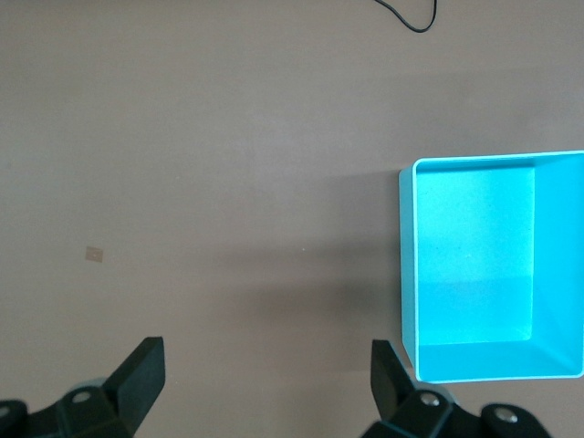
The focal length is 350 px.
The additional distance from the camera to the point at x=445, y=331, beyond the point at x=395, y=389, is 0.480 m.
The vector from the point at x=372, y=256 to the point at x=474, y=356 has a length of 0.223 m.
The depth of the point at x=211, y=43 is 0.560 m.
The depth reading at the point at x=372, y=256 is 0.587 m.
